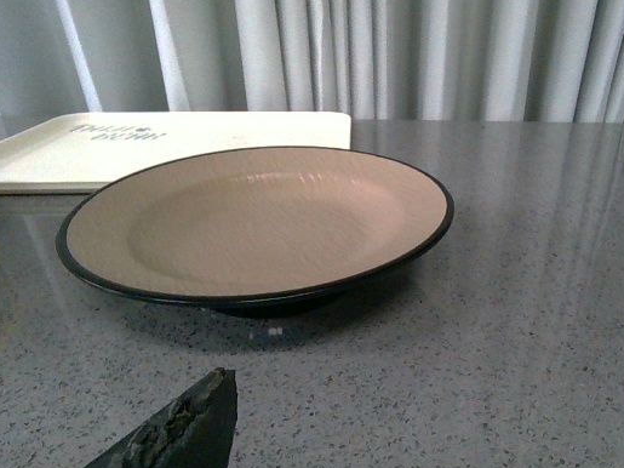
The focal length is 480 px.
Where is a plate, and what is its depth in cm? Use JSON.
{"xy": [252, 227], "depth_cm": 32.4}
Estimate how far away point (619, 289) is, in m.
0.303
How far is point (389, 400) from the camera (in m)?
0.216
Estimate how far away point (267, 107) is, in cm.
68.5
